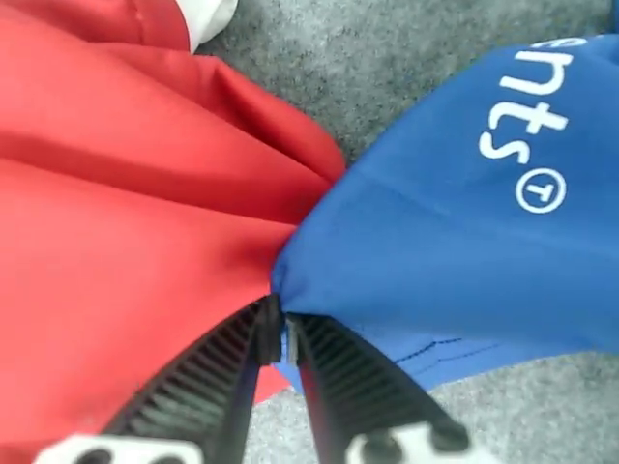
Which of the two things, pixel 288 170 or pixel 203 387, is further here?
pixel 288 170

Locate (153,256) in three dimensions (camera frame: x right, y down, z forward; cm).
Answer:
(-3.9, 0.6, 11.2)

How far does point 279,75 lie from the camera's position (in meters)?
0.160

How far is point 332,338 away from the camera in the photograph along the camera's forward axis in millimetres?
112

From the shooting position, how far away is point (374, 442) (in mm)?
73

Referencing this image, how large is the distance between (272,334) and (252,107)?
66mm

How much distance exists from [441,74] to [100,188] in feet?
0.391

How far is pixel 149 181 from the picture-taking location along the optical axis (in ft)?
0.360

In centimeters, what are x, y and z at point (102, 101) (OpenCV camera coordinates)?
(-4.6, -3.0, 9.9)

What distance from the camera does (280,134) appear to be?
0.444ft

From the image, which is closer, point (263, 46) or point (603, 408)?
point (263, 46)

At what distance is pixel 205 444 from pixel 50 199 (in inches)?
2.51

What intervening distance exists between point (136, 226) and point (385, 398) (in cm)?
7.0

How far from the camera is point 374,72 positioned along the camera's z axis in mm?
157

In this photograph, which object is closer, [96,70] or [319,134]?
[96,70]

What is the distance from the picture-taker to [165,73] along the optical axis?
0.356 feet

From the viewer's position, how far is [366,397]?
89mm

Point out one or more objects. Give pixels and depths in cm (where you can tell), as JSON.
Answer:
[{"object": "blue shirt", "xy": [455, 242]}, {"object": "red shirt", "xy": [126, 221], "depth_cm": 10.6}]
